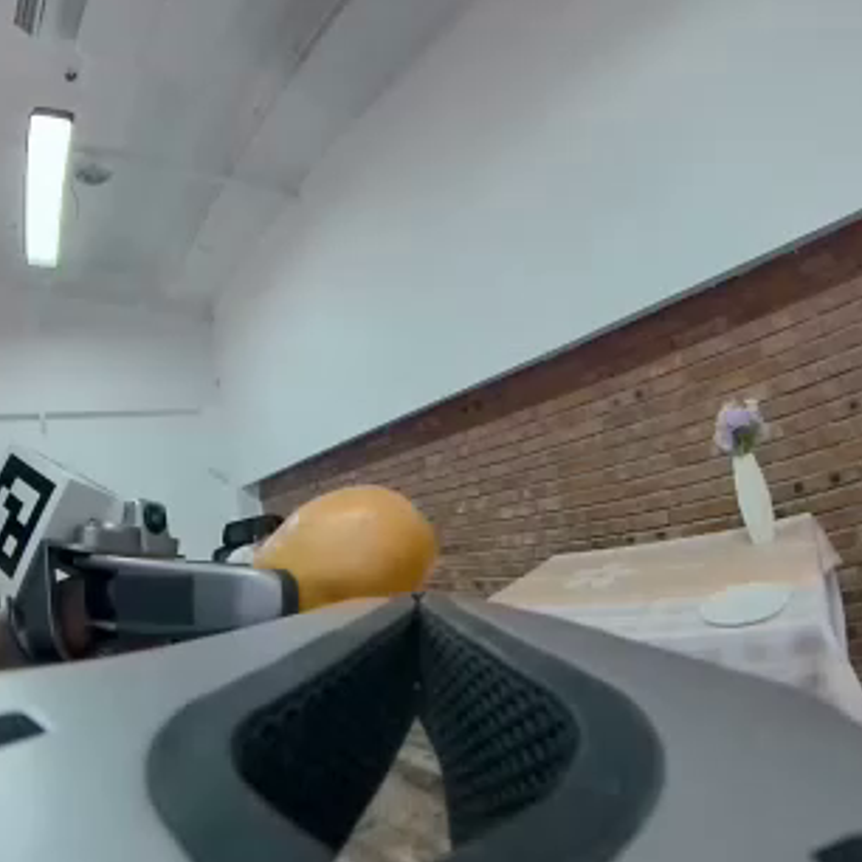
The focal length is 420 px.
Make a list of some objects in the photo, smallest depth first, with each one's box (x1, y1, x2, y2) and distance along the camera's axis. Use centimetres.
white plate: [699, 583, 792, 628]; 57.6 cm
white vase: [732, 454, 775, 544]; 83.3 cm
purple flower: [713, 400, 766, 456]; 83.4 cm
fluorescent ceiling light: [25, 110, 73, 268]; 144.3 cm

